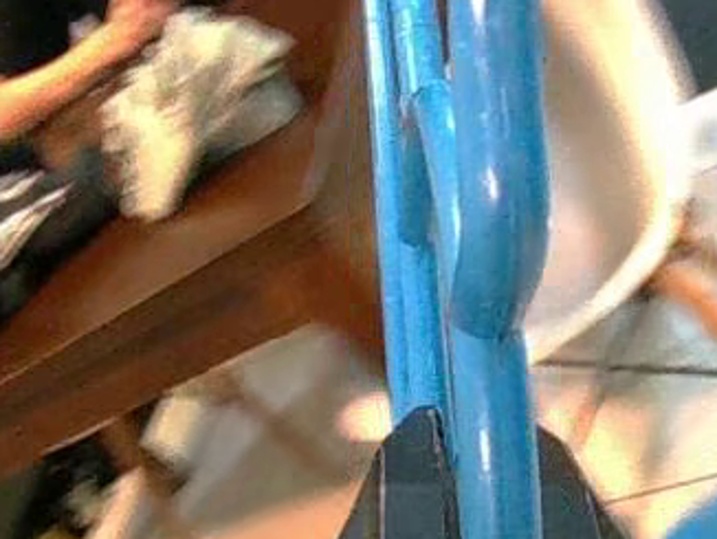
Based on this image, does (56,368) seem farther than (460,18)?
Yes

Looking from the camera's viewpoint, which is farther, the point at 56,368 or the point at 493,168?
the point at 56,368

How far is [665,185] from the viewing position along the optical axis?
0.76 metres

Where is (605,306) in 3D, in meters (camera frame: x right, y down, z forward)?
(0.212, 0.032, 0.757)

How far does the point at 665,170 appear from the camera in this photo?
76.0 centimetres

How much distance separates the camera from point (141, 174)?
66.4 centimetres

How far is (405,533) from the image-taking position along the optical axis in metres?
0.08

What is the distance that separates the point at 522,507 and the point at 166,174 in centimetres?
61.0

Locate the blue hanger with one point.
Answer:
(473, 172)

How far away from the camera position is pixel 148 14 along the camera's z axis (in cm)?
107.0

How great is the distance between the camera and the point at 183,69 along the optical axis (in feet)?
2.03

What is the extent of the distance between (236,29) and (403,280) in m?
0.54

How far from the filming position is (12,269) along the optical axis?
2.413 ft

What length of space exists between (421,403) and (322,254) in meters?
0.41

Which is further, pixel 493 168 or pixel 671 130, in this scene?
pixel 671 130

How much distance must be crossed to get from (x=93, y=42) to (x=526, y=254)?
45.48 inches

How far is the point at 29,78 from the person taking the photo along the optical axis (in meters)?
1.17

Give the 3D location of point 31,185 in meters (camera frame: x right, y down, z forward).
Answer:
(-0.271, -0.069, 0.749)
